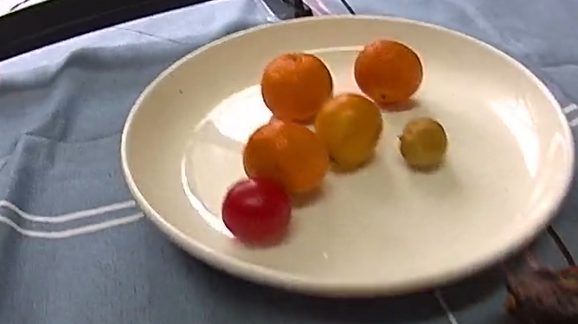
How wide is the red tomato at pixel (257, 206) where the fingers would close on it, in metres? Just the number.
0.032
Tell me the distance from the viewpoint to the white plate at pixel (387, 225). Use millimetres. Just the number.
257
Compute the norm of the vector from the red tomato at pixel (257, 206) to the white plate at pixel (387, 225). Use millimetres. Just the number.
67
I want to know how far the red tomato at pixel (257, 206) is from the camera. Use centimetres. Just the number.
24.2
